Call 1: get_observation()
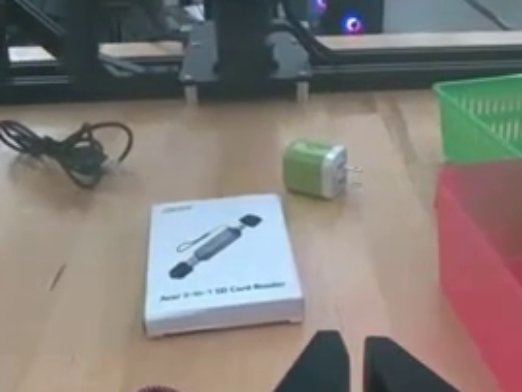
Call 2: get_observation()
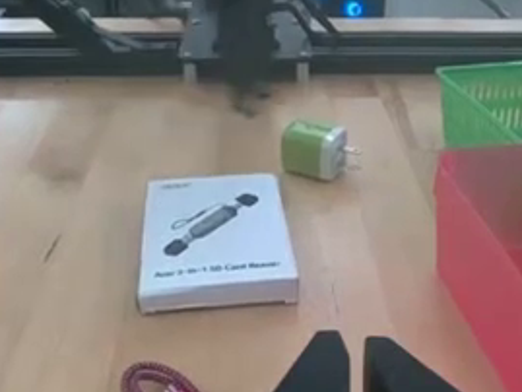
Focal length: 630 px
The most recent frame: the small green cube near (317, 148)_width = 1.9 inches
